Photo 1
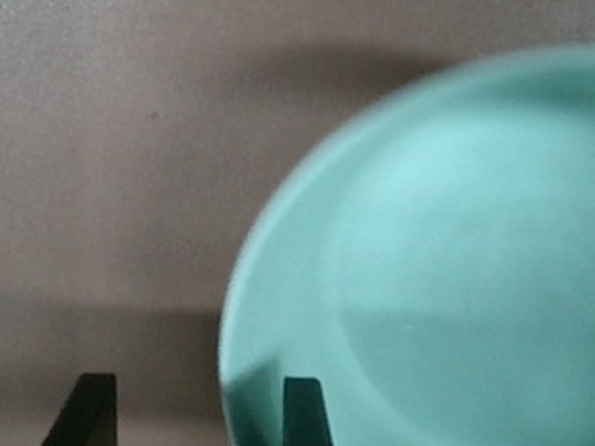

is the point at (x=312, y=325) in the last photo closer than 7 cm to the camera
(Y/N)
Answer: N.
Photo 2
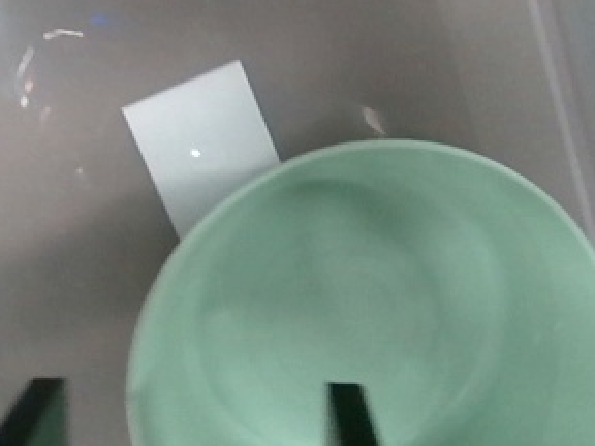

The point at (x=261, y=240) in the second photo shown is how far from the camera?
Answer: The distance between the lens and the point at (x=261, y=240) in the second photo shown is 23.3 cm.
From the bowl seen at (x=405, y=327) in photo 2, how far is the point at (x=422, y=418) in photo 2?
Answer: A straight line from the bowl seen at (x=405, y=327) in photo 2 to the point at (x=422, y=418) in photo 2 would be 2.9 cm long.
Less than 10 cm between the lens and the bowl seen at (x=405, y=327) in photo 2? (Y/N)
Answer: N.
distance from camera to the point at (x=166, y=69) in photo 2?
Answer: The camera's distance to the point at (x=166, y=69) in photo 2 comes out to 21.5 cm.
